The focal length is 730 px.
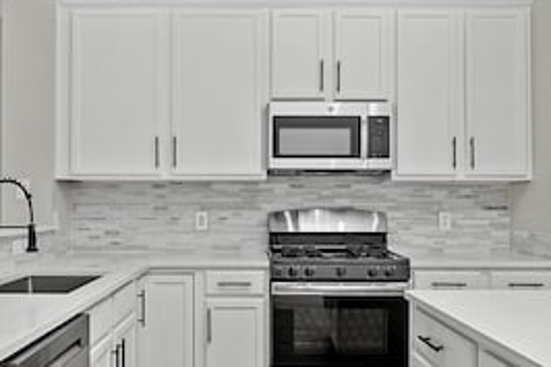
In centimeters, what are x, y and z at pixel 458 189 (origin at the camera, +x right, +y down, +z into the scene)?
(124, 5, 501)

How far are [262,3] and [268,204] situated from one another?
1.32 m

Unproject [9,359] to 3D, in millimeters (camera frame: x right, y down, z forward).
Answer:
(-626, 414, 1676)

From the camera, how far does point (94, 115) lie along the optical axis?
456 centimetres

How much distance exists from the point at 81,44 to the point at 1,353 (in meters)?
3.30

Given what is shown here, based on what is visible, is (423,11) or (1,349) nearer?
(1,349)

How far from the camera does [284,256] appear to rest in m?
4.54

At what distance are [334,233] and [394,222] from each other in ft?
1.38

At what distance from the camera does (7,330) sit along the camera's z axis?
5.92ft

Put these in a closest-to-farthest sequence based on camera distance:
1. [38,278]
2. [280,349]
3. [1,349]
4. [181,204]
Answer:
[1,349] < [38,278] < [280,349] < [181,204]

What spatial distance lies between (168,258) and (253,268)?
56 cm

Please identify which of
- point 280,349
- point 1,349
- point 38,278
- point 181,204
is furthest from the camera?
point 181,204

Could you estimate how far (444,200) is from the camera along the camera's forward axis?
501cm

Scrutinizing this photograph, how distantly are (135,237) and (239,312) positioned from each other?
1.06 m

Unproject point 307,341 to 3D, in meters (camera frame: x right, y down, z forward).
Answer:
(0.18, 0.91, 4.18)

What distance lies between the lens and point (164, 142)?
4.59m

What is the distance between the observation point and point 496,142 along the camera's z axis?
4.70 meters

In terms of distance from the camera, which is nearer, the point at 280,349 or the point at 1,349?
the point at 1,349

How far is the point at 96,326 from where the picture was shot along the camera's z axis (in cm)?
278

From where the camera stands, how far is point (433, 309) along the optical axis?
93.9 inches

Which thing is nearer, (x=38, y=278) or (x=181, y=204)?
(x=38, y=278)

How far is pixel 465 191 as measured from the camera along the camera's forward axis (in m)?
5.02

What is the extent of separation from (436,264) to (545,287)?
65cm
